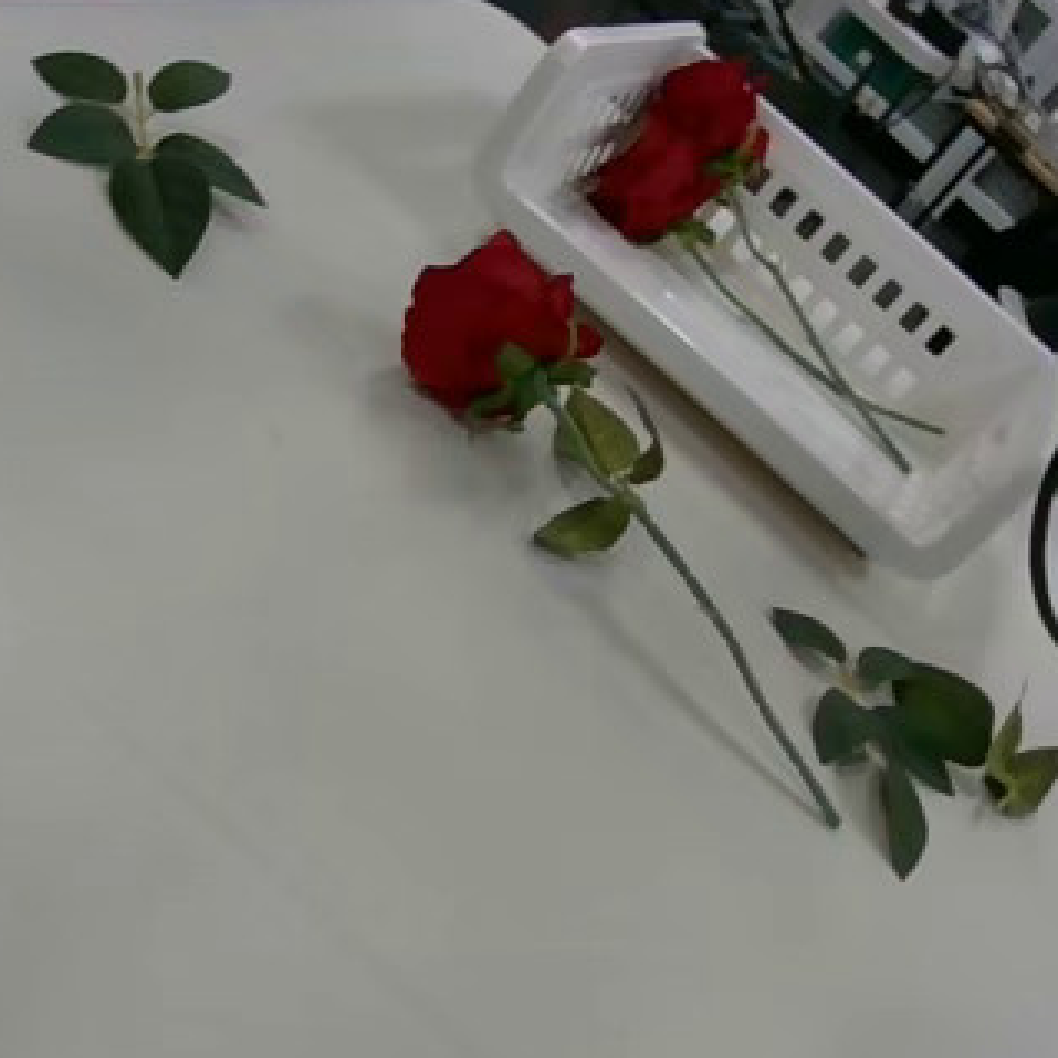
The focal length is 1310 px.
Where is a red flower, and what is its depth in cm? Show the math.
Pixel: (456, 330)
Endpoints: (405, 361), (573, 282)
Span in pixels = √((573 - 405)² + (361 - 282)²) = 186 px
True span ≈ 8.5 cm
Depth = focal length · true span / span in pixels = 1310 · 8.5 / 186 = 59.9 cm
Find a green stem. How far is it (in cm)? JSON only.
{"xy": [704, 263], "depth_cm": 91.6}
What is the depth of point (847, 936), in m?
0.53
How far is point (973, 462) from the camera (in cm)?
84.6
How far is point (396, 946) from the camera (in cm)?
39.8
